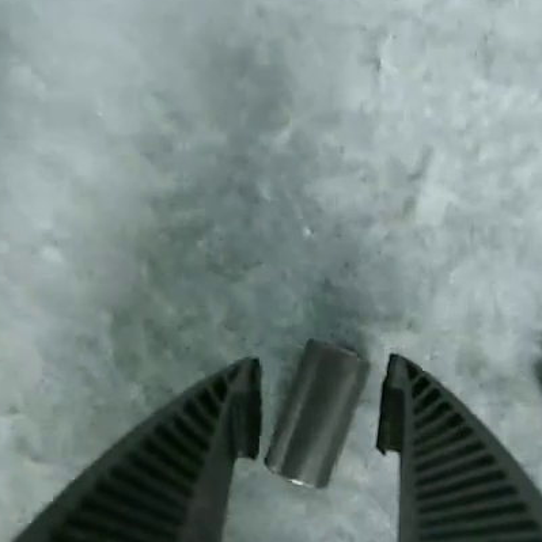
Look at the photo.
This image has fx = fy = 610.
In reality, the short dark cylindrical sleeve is 17 millimetres wide.
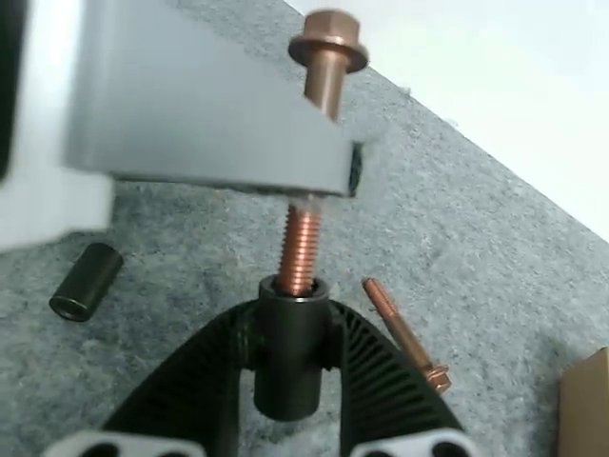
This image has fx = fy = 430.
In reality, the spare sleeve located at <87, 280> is 18 millimetres wide.
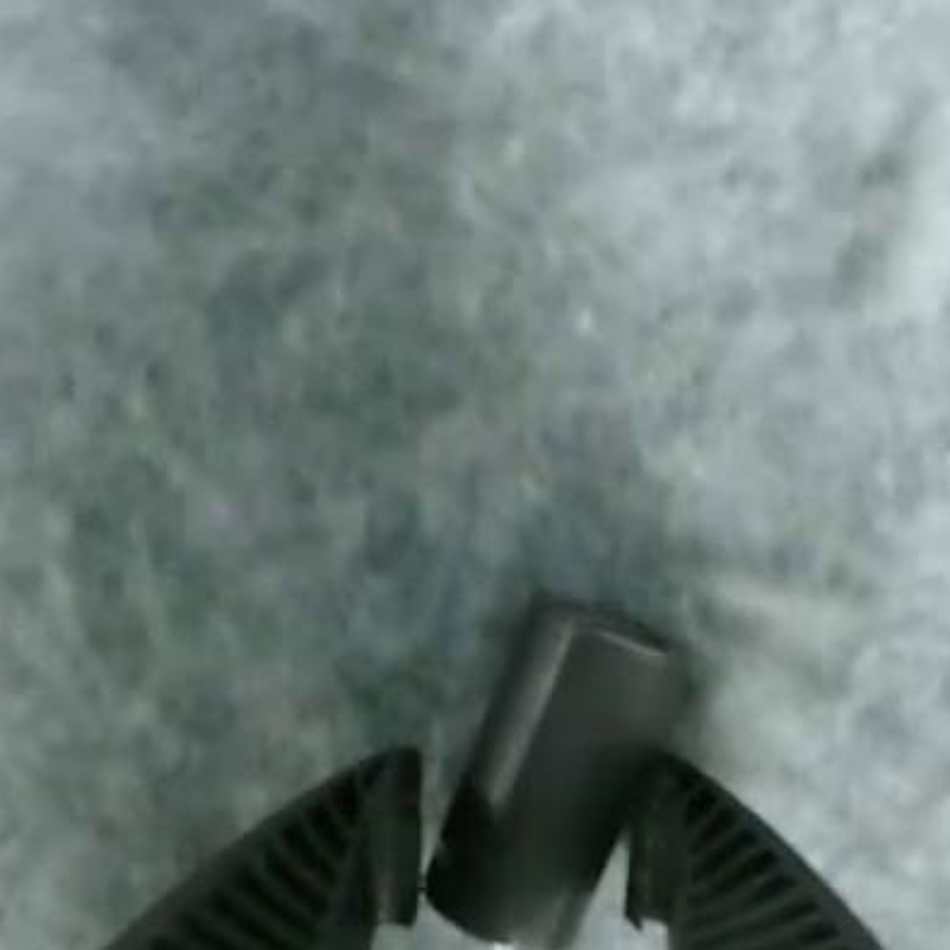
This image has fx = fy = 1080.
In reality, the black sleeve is 17 millimetres wide.
